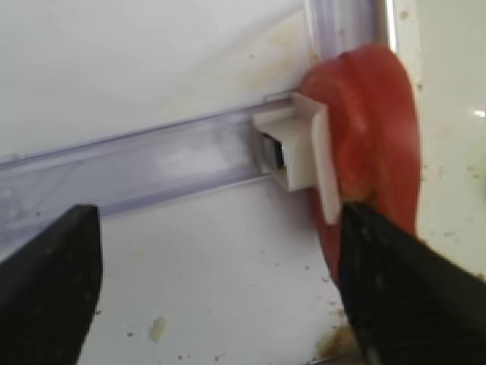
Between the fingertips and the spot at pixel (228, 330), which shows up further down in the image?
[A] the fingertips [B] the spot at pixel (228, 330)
[B]
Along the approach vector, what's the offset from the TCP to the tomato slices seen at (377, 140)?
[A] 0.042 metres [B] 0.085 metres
[A]
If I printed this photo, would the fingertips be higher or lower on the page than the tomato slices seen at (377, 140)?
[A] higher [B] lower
[B]
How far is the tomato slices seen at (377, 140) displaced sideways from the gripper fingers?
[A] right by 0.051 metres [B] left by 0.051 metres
[A]
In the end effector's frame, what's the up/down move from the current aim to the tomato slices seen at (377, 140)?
Up by 0.008 metres
